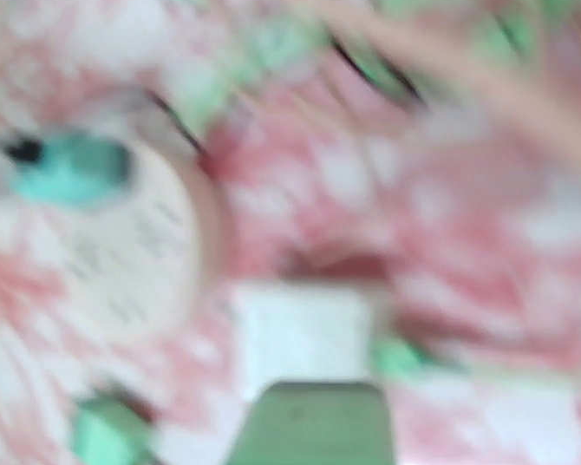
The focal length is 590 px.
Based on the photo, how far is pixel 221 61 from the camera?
286mm

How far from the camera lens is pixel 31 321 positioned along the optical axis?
36.7 centimetres

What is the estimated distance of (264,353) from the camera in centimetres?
23.3

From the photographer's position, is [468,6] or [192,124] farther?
[192,124]

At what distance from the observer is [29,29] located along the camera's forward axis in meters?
0.38

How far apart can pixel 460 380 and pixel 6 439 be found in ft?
1.17

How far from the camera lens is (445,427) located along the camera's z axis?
22.5 centimetres

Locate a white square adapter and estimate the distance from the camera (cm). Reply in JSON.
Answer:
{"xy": [303, 332], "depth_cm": 22.4}

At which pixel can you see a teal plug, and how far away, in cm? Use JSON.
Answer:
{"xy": [74, 166], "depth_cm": 24.2}

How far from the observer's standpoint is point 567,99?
202mm

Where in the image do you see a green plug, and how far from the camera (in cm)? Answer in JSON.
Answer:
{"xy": [306, 462], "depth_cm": 7.1}

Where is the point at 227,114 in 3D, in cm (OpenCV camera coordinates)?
(-3.1, -5.8, 28.3)

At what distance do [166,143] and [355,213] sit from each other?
0.12 metres

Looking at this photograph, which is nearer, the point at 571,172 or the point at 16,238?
the point at 571,172

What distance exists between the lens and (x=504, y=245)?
21.5 centimetres

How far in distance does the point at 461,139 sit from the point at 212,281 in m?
0.13

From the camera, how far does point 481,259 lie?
0.720ft

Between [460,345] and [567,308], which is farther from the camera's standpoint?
[460,345]

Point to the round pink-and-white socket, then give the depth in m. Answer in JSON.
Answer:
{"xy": [140, 255], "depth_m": 0.272}

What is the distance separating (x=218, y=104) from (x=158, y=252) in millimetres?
80

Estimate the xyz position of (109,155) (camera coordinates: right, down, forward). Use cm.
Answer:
(-8.5, -3.6, 26.1)
